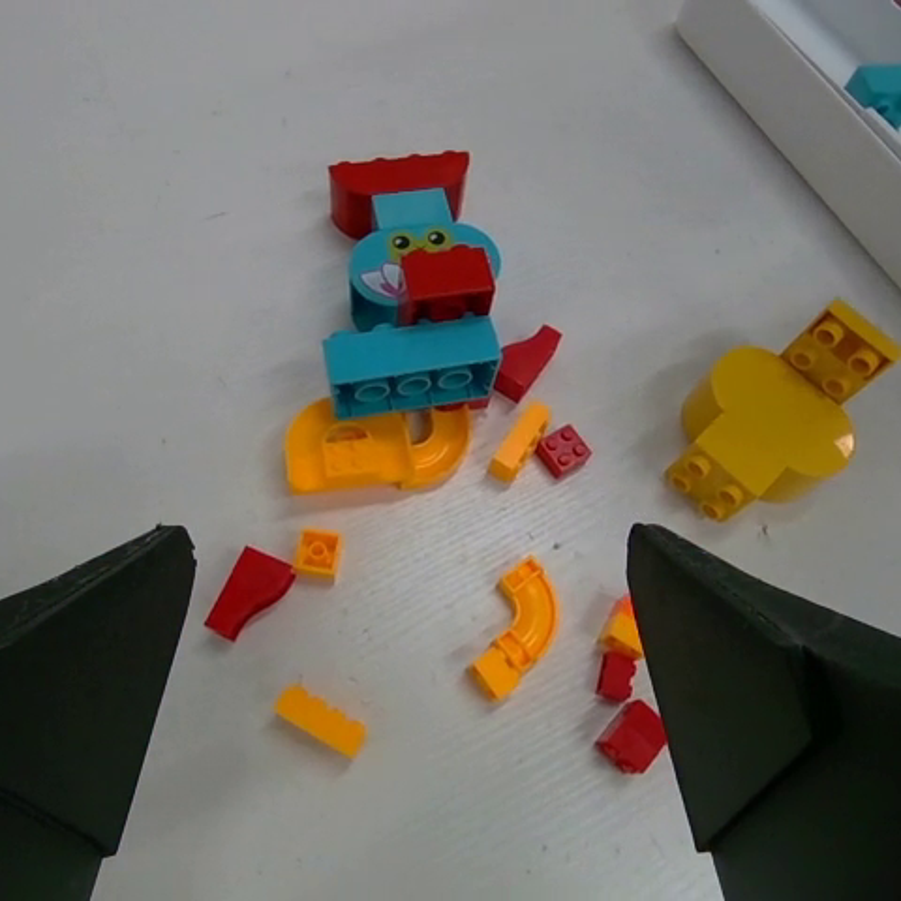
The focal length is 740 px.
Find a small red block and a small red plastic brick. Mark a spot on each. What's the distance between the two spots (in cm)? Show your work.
Small red block: pixel (618, 667), depth ≈ 26.8 cm
Small red plastic brick: pixel (259, 580), depth ≈ 26.3 cm
Gap in the image plane ≈ 13.4 cm
Depth gap = 26.8 - 26.3 = 0.5 cm
Straight-line distance = sqrt(gap in the image plane^2 + depth gap^2) = sqrt(13.4^2 + 0.5^2) = 13.4 cm
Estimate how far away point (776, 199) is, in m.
0.371
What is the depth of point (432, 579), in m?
0.281
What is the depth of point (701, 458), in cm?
28.1
